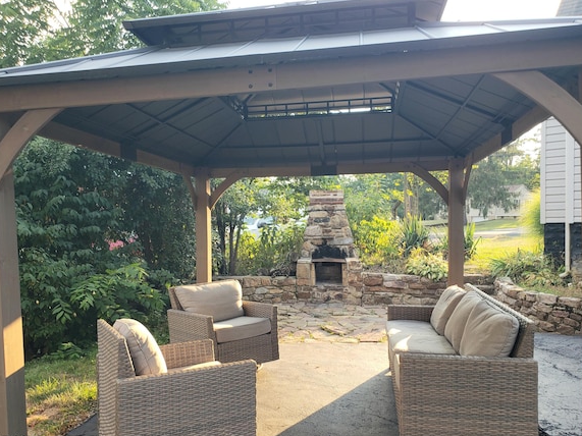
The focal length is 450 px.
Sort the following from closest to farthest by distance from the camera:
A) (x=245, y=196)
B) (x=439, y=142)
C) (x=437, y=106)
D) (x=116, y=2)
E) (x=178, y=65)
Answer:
1. (x=178, y=65)
2. (x=437, y=106)
3. (x=439, y=142)
4. (x=116, y=2)
5. (x=245, y=196)

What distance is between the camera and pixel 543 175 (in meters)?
7.41

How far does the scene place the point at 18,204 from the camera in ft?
18.5

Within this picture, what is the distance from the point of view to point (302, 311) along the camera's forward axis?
7.56m

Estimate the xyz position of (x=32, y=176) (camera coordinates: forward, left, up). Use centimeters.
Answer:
(578, 331, 53)

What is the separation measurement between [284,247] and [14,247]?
6633 mm

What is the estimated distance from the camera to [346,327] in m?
6.31

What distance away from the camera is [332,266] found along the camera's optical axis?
349 inches

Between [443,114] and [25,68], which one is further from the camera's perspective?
[443,114]

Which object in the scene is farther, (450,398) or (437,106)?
(437,106)

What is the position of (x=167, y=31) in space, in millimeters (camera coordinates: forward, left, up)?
(3714, 1016, 1542)

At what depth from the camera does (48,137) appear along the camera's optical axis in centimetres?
335

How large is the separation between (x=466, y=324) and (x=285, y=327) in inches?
141

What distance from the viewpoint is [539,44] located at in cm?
218

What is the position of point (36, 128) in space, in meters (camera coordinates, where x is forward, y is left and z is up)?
(2.65, 1.49, 0.52)

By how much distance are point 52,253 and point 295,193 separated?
5.44m

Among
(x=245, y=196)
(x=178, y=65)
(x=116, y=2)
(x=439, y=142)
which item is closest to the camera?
(x=178, y=65)

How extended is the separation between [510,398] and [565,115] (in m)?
1.65

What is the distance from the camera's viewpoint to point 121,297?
18.8 feet

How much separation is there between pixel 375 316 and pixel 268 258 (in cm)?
287

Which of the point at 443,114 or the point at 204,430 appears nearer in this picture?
the point at 204,430

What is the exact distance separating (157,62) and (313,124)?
9.96ft

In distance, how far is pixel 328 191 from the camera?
9.08 m
